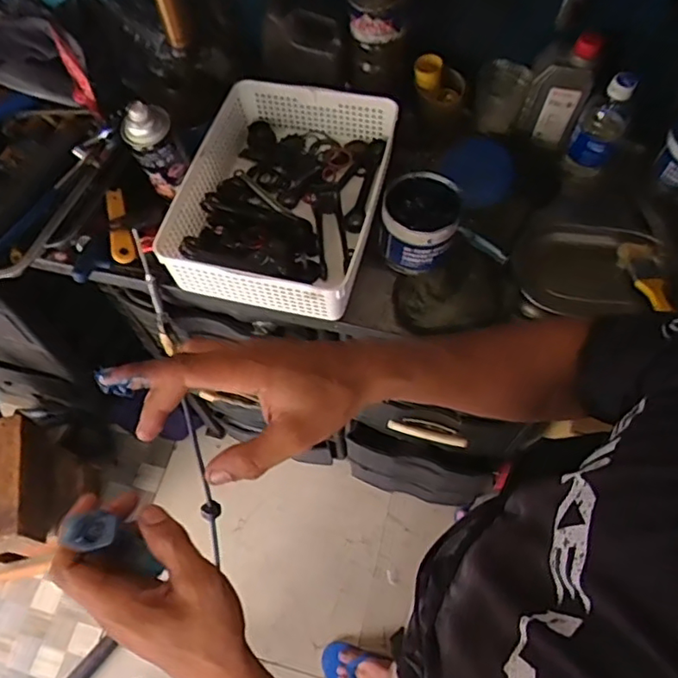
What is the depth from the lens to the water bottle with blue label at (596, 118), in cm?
80.5
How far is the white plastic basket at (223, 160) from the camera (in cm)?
78.9
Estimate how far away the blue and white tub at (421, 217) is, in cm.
77.6
